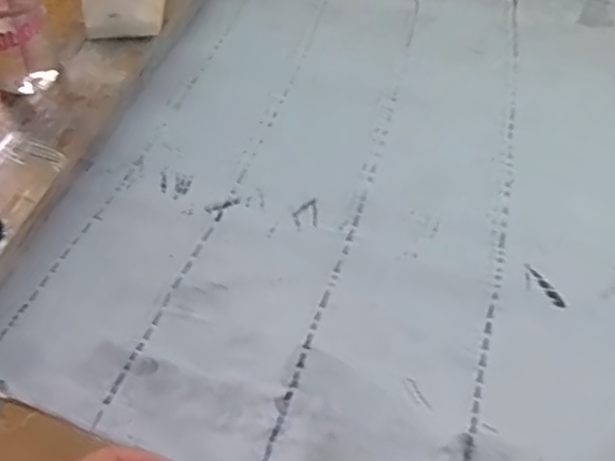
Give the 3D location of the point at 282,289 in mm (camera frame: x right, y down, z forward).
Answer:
(-26, 51, 584)

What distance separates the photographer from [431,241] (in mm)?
631

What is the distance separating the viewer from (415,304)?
58.4cm

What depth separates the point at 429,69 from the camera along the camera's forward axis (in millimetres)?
813

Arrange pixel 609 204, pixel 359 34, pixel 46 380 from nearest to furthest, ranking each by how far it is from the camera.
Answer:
pixel 46 380, pixel 609 204, pixel 359 34

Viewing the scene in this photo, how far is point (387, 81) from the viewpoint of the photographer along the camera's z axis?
0.795 m

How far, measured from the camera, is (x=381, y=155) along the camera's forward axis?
27.88 inches

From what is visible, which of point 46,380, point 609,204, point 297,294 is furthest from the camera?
point 609,204

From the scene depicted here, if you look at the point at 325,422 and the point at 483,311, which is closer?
the point at 325,422

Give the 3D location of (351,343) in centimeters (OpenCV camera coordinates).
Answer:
(3.0, 9.0, 55.4)

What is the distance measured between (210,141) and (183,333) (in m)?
0.251

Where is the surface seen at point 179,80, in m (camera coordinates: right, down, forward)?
(-0.163, -0.192, 0.780)

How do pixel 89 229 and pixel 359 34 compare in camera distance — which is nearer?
pixel 89 229

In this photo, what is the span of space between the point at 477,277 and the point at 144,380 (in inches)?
11.89

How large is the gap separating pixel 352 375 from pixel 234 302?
11.5cm

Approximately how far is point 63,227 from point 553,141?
520 millimetres

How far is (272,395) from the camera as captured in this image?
1.688 feet

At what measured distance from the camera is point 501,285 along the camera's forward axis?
0.604 metres

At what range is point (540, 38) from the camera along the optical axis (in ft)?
2.840

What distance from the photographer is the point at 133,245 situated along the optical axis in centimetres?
60.2

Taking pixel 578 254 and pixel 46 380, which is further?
pixel 578 254

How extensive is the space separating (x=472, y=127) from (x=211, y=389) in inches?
16.48

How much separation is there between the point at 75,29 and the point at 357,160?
41.6cm
